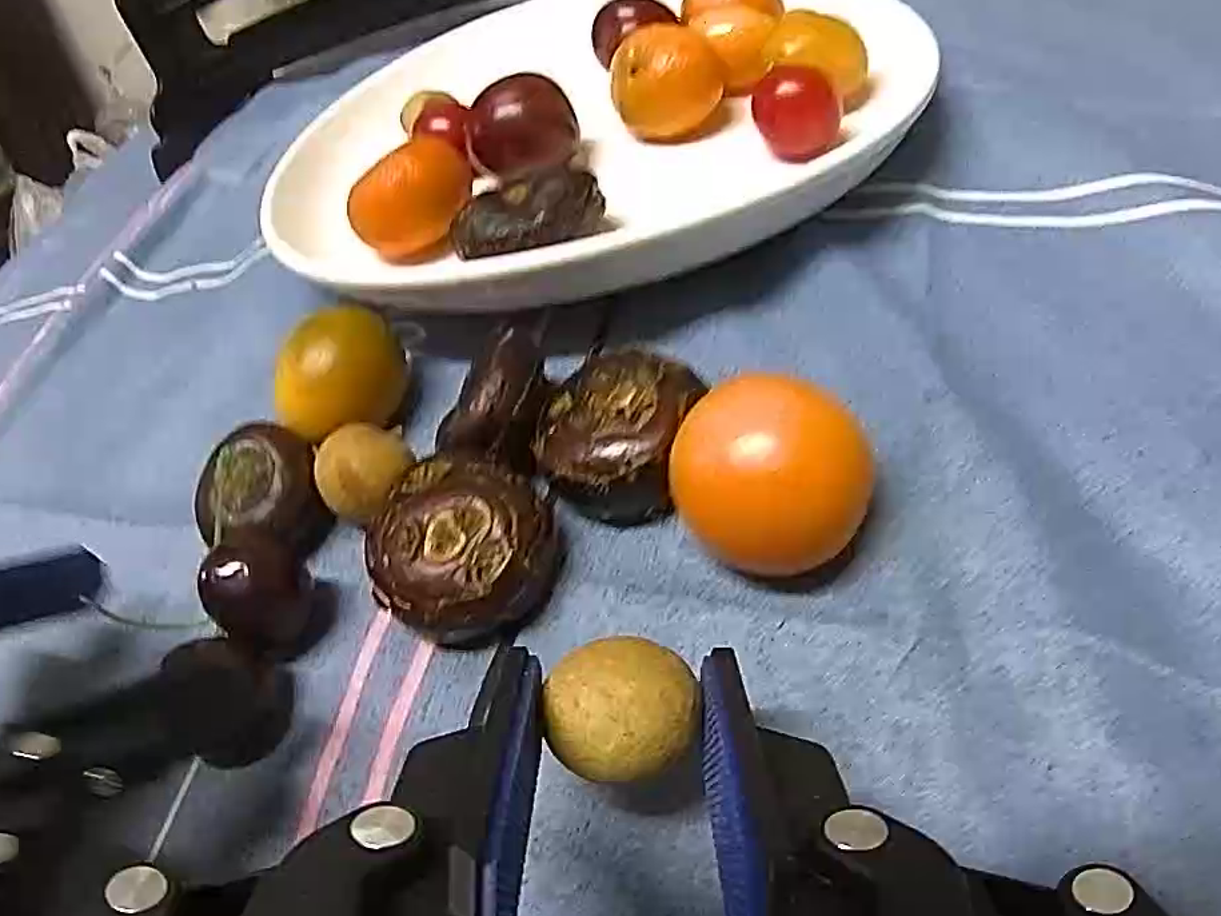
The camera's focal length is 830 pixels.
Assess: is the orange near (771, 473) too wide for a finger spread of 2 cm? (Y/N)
Y
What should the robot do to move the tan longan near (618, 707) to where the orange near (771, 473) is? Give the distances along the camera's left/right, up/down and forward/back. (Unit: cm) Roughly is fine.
3 cm to the right, 3 cm up, 3 cm forward
